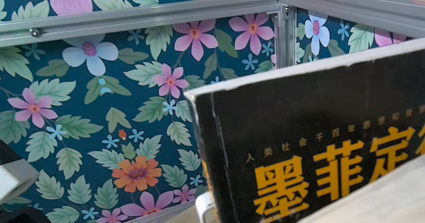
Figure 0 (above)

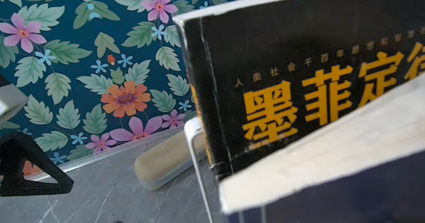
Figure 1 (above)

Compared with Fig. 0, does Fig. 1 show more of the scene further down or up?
down
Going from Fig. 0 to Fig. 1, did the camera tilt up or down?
down
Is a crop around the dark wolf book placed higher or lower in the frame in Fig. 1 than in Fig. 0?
higher
